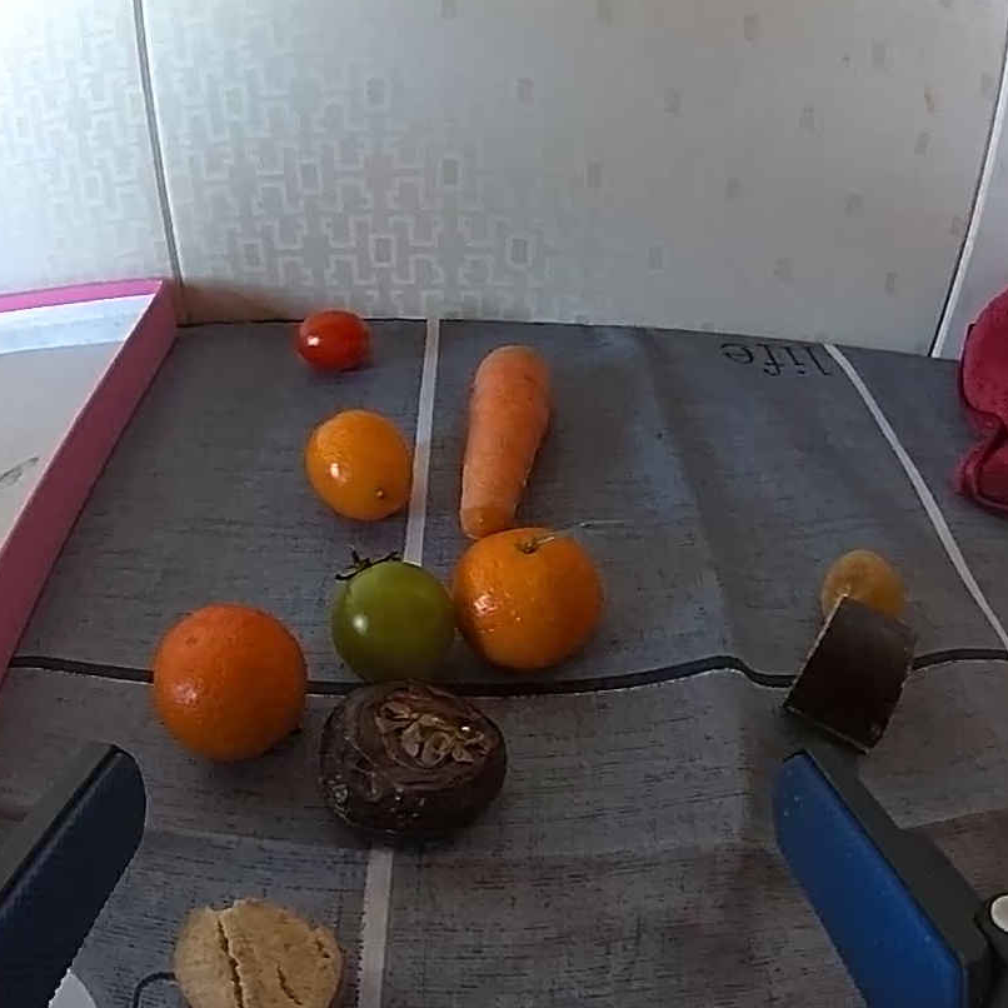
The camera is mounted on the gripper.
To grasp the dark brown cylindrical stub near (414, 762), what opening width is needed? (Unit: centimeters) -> Approx. 4.2 centimeters
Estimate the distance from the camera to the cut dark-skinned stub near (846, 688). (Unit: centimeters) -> Approx. 17.0 centimeters
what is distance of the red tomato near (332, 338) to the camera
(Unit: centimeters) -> Approx. 31.1 centimeters
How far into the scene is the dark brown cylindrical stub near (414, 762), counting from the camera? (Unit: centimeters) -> Approx. 16.4 centimeters
